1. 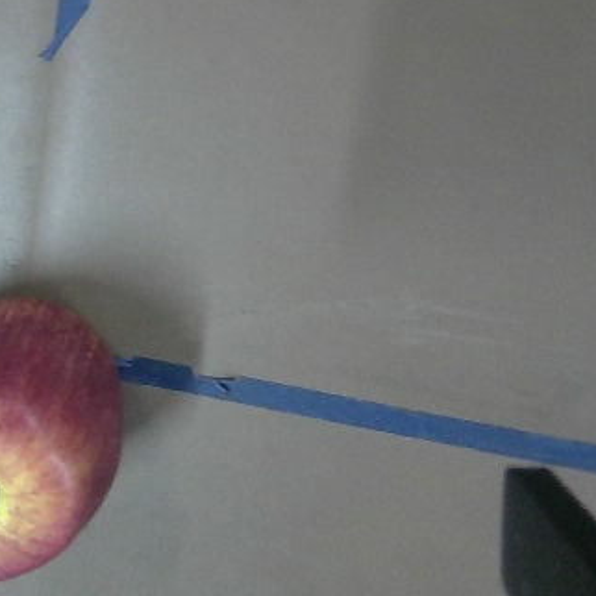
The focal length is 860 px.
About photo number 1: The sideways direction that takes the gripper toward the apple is left.
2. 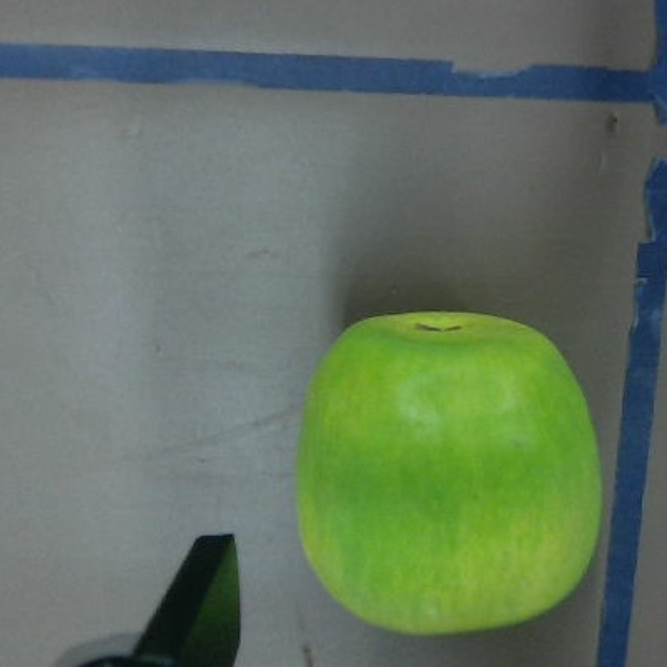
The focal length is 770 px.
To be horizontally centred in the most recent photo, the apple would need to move left.
